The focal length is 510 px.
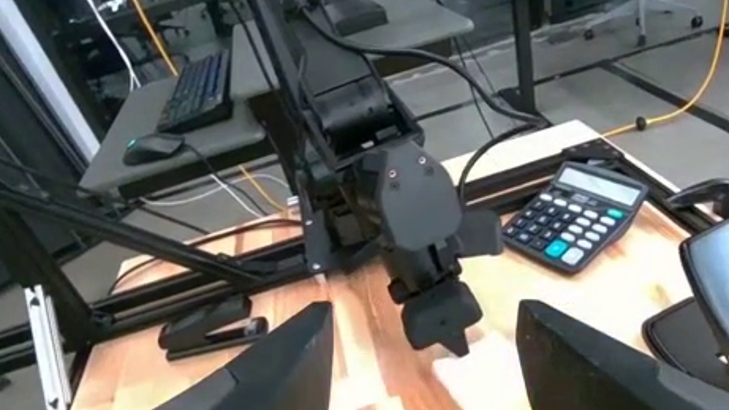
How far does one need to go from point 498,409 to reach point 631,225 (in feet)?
0.965

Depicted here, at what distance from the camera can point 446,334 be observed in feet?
1.317

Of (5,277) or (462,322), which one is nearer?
(462,322)

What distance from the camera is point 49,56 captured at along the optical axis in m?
3.044

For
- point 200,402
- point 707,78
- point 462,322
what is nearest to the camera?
point 200,402

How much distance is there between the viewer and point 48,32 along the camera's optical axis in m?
3.086

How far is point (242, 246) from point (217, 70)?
628 mm

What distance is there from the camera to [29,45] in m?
2.947

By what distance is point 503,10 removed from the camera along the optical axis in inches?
137.25

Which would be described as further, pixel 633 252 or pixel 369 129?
pixel 633 252

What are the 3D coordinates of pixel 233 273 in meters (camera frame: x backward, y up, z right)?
(-0.643, -0.085, -0.163)

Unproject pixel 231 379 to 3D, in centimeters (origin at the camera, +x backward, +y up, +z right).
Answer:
(-6.8, -2.3, -1.8)

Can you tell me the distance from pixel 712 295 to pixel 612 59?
311.4 centimetres

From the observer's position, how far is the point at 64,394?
579mm

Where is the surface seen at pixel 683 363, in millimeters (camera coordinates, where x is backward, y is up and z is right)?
(-418, -135, 273)

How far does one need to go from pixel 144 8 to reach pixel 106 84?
550 mm

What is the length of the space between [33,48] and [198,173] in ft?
8.768

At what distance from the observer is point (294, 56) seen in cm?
42.2

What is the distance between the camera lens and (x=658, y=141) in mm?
2216

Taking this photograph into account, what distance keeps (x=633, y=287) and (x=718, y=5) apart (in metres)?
3.677

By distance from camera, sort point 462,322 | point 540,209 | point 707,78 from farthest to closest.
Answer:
1. point 707,78
2. point 540,209
3. point 462,322

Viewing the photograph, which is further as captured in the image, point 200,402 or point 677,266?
point 677,266

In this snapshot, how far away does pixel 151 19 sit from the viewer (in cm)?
321.2
